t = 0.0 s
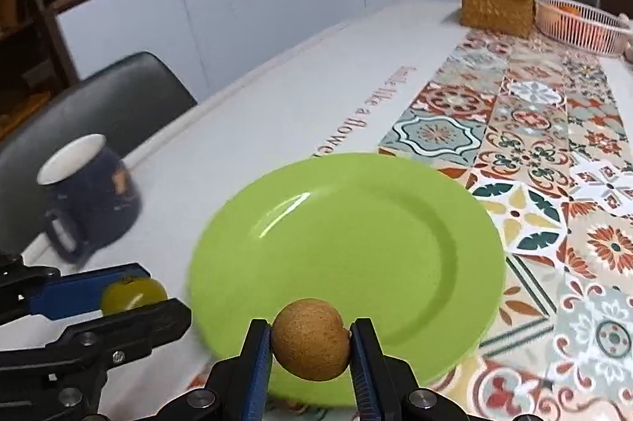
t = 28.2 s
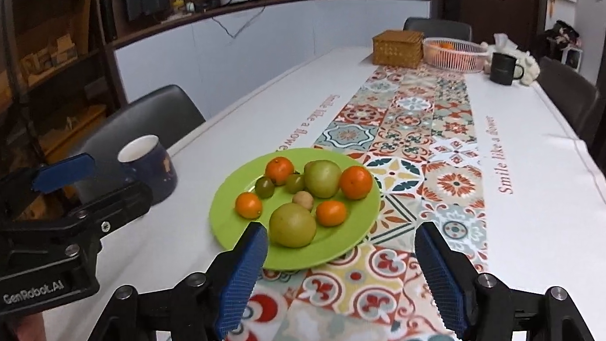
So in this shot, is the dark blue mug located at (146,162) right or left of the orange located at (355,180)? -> left
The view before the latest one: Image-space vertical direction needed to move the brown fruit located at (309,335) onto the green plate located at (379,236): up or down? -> up
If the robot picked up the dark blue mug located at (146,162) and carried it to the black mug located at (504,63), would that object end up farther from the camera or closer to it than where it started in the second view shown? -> farther
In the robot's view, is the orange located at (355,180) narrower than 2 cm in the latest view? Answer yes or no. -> no
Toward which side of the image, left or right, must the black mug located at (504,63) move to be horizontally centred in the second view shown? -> left
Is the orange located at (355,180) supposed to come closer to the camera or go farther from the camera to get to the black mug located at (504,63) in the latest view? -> farther
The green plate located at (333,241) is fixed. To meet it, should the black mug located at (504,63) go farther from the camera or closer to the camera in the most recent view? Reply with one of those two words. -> closer
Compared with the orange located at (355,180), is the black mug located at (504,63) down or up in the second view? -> up
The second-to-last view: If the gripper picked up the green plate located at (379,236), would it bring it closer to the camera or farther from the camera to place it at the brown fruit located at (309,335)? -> closer
